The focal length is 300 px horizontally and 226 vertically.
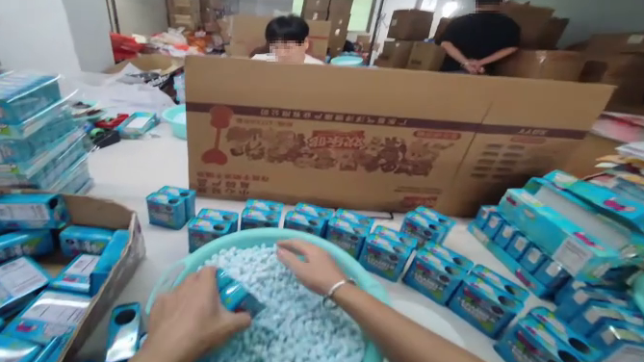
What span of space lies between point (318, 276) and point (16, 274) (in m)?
0.53

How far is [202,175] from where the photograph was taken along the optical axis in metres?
0.79

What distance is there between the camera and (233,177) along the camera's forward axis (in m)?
0.79

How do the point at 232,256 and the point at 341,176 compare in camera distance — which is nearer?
the point at 232,256

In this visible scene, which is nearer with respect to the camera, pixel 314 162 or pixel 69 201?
pixel 69 201

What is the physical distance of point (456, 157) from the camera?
0.80 metres

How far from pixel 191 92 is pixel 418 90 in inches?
19.62

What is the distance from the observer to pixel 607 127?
1.11 meters

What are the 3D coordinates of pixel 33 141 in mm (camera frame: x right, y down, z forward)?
(-574, -97, 533)

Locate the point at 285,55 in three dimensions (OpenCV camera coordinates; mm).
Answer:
(-144, -676, 1121)

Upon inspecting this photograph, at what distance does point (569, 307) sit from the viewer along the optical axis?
0.70m

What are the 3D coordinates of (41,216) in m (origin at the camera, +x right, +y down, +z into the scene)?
(-0.511, 0.089, 0.531)

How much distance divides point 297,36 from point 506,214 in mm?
1031

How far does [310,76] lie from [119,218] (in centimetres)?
53.7

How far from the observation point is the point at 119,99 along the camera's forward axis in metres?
1.31

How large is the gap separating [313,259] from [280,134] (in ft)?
1.19

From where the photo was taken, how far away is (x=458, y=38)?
2680 mm

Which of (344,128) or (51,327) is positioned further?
(344,128)

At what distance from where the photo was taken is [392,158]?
77.8cm

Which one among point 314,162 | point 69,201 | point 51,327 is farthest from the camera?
point 314,162

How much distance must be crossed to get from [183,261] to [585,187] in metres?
0.82

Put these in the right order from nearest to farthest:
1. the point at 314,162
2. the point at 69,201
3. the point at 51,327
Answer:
1. the point at 51,327
2. the point at 69,201
3. the point at 314,162

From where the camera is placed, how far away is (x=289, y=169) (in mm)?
775
